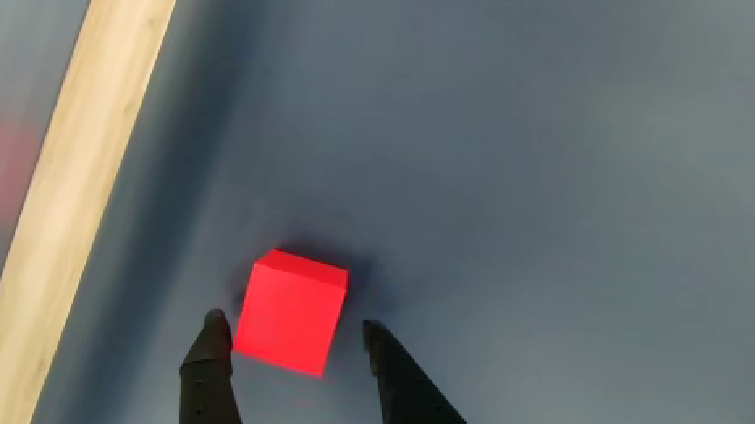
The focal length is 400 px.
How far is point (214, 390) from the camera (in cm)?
10.3
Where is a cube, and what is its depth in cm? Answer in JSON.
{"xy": [291, 313], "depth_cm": 13.3}
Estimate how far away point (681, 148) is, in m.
0.136
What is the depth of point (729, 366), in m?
0.146
